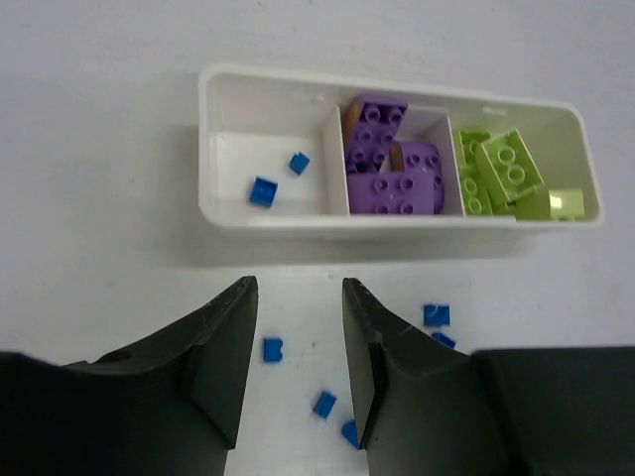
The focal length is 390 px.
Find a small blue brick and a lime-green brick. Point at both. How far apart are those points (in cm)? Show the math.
Small blue brick: at (324, 404), depth ≈ 24.8 cm
Lime-green brick: at (506, 166), depth ≈ 28.7 cm
Difference in the image plane ≈ 21.0 cm
Depth difference = 28.7 - 24.8 = 3.9 cm
Distance = √(difference in the image plane² + depth difference²) = √(21.0² + 3.9²) = 21.4 cm
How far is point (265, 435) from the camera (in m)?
0.242
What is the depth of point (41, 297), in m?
0.224
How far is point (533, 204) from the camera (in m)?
0.287
